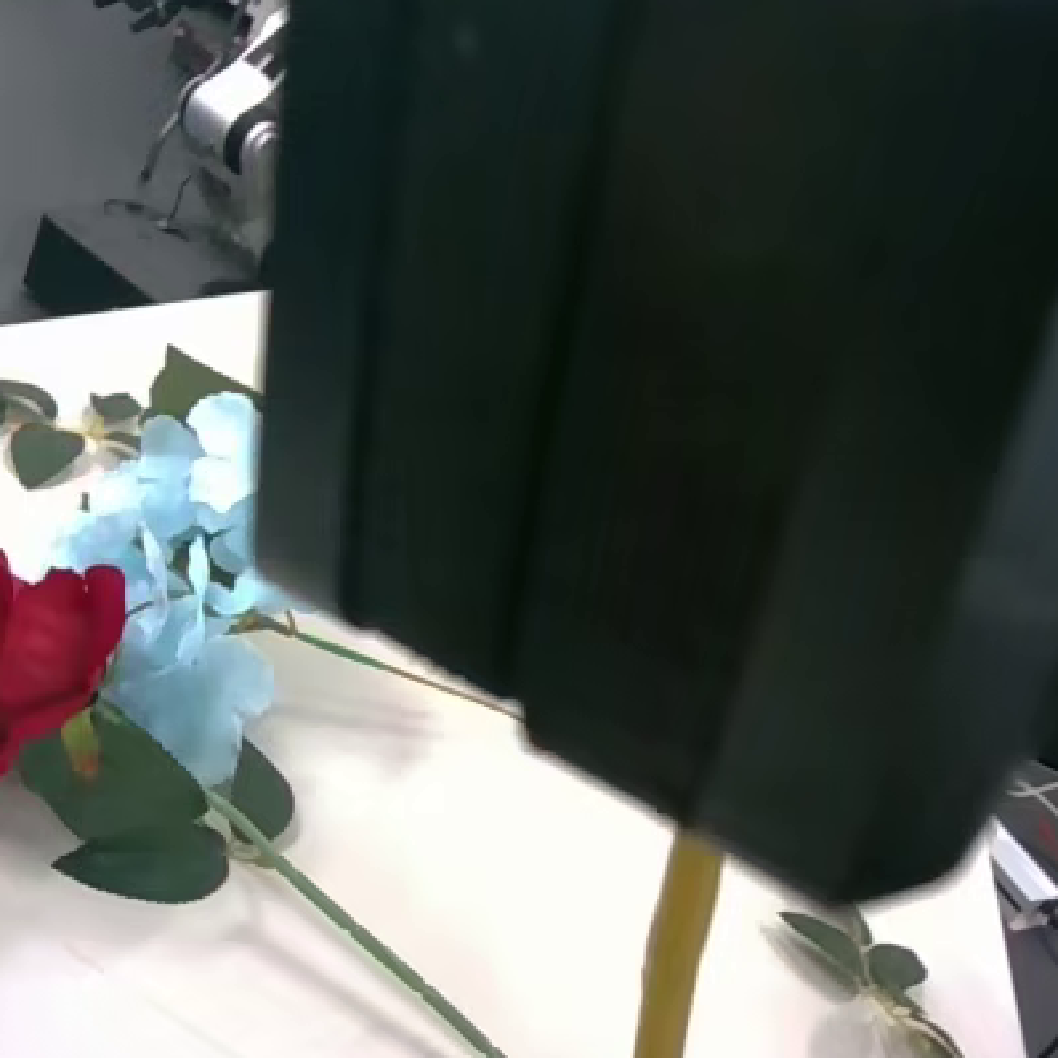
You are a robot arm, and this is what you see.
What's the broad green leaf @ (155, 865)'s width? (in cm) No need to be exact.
2 centimetres wide.
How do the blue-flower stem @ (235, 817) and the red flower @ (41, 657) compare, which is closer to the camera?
The closer one is the red flower.
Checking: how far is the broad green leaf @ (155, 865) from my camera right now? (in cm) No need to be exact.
That's 37 centimetres.
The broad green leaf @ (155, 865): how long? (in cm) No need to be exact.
I'd guess 6 centimetres.
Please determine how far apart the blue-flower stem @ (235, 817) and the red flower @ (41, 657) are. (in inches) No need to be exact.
Close to 3 inches.
